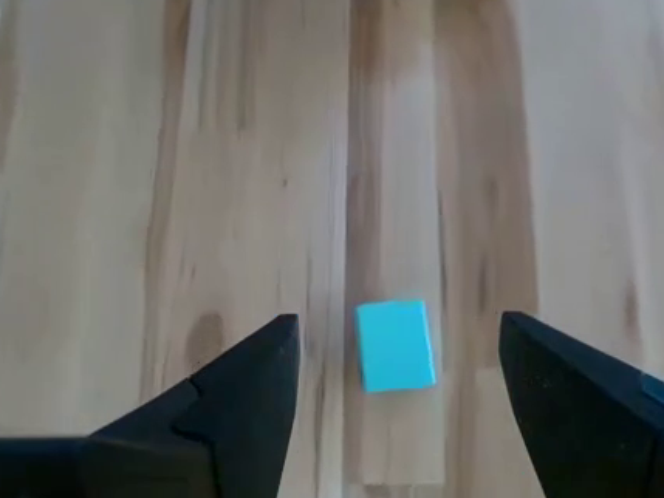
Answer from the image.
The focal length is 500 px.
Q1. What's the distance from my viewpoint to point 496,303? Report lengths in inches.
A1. Point 496,303 sits about 9.1in away.

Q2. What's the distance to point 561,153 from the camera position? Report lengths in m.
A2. That's 0.240m.

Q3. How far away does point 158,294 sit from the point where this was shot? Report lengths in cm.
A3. Looks like 25.2cm.

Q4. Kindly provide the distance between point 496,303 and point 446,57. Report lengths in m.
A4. 0.130m or so.

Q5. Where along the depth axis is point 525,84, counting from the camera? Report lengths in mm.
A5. Approximately 250mm.

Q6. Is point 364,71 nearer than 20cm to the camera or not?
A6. nope

